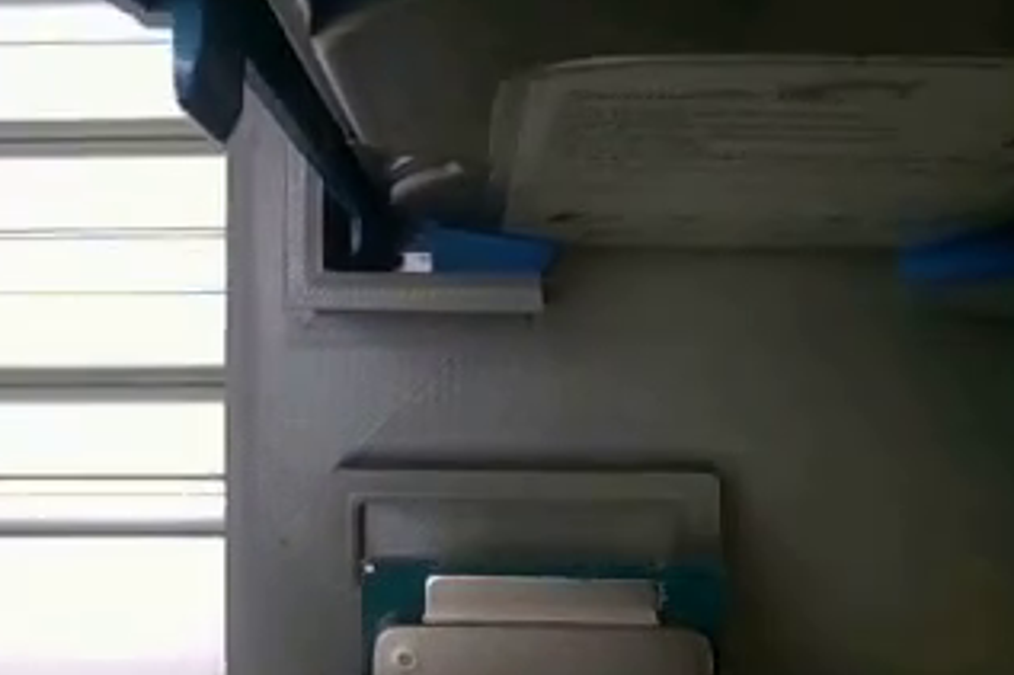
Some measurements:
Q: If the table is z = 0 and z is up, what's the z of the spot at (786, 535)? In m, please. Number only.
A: 0.000
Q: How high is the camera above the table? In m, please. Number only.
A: 0.198
